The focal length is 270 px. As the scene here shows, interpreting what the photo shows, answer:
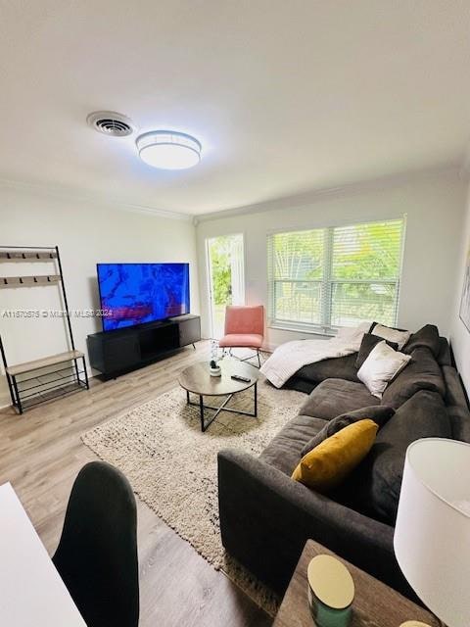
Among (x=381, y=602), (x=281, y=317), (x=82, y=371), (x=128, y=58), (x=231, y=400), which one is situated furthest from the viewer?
(x=281, y=317)

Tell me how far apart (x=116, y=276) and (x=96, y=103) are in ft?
8.06

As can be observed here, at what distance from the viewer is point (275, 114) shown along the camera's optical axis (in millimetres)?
1696

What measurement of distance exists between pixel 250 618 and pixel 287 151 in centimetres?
294

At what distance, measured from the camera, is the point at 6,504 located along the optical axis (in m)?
0.94

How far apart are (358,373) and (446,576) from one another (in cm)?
226

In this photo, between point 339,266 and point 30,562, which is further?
point 339,266

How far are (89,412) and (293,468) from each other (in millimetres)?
2340

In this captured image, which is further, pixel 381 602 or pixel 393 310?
pixel 393 310

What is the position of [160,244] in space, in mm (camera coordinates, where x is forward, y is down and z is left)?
(4594, -1172, 1272)

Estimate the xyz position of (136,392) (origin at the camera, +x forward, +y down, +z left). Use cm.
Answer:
(331, 96, 120)

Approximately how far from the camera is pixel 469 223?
2393 millimetres

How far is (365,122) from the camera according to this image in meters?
1.83

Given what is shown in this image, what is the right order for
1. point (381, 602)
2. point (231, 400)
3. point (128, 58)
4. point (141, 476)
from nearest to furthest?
point (381, 602)
point (128, 58)
point (141, 476)
point (231, 400)

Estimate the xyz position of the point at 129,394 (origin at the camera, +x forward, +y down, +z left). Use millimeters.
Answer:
(3264, 974, 1270)

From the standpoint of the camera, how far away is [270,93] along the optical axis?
150 centimetres

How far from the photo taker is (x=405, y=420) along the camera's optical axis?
53.4 inches

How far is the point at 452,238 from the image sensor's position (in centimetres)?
296

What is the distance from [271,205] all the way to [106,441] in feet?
12.1

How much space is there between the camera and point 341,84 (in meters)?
1.43

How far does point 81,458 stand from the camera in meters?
2.19

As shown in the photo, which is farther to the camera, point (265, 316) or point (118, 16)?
point (265, 316)

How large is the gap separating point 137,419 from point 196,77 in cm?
272
